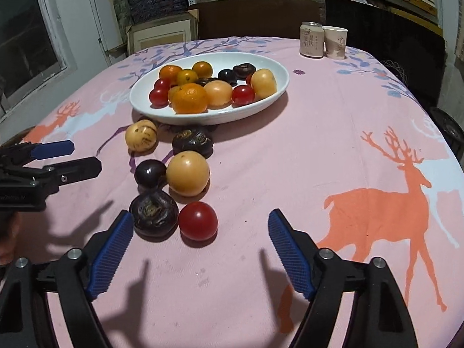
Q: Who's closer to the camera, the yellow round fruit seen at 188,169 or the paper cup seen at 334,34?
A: The yellow round fruit
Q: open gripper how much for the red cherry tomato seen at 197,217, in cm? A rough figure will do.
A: Approx. 3 centimetres
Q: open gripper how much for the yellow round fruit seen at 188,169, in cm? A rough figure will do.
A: Approx. 4 centimetres
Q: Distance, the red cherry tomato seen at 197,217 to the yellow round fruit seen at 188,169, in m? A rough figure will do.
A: Approx. 0.04 metres
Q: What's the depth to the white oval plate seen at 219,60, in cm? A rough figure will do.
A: Approx. 40 centimetres
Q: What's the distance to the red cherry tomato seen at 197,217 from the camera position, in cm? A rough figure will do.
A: Approx. 15 centimetres
